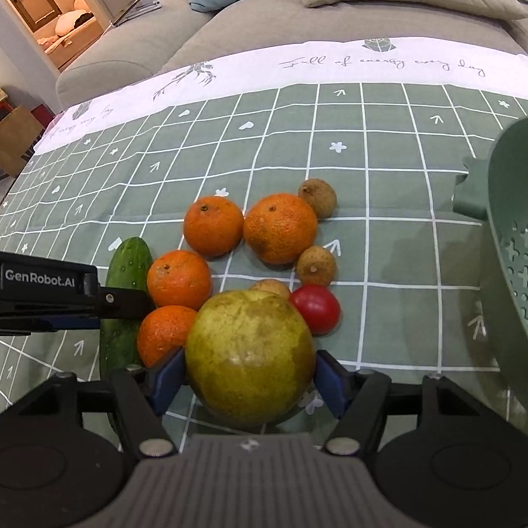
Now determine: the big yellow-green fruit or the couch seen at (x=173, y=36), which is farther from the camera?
the couch

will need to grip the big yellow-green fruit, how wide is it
2.1 inches

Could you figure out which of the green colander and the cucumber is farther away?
the cucumber

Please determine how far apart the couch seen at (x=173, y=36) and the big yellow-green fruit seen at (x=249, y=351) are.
31.5 inches

